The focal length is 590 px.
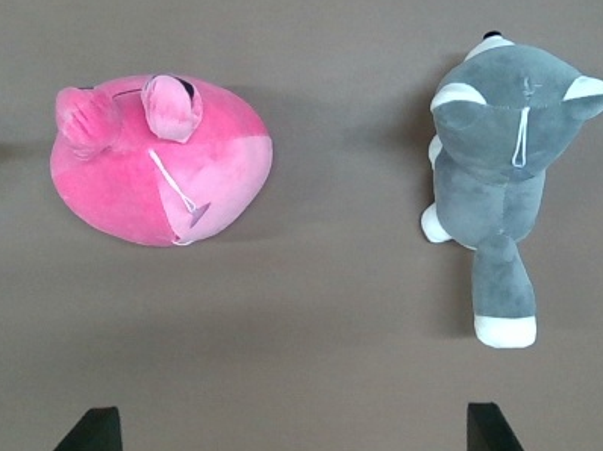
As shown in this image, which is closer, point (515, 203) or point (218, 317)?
point (515, 203)

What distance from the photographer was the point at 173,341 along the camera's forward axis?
2.062 ft

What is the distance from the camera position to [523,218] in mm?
513

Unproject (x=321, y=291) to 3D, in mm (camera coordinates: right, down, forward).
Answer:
(22, 68, 616)

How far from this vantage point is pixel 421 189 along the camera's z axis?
59.9 centimetres

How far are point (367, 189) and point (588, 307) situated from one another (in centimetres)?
26.6

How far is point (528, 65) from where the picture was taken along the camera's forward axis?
0.432m

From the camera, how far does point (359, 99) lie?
23.26 inches

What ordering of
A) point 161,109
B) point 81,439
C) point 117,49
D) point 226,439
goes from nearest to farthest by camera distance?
point 81,439, point 161,109, point 117,49, point 226,439

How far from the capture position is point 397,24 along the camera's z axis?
580mm

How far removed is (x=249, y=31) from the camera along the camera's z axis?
0.587 m

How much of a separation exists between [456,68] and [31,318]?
495 millimetres

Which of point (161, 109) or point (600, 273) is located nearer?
point (161, 109)

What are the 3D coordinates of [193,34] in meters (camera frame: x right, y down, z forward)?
(-0.109, -0.194, 0.590)

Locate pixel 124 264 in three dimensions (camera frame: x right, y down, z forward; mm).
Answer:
(-182, 39, 621)

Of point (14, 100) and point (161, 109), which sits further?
point (14, 100)

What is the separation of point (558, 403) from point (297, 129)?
1.320 ft

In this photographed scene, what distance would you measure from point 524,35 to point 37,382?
2.047 ft

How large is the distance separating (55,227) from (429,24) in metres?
0.437

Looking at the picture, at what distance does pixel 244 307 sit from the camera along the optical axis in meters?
0.621

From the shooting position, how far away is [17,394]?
642 mm

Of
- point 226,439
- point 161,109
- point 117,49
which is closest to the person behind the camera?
point 161,109

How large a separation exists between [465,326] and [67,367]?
1.386 feet
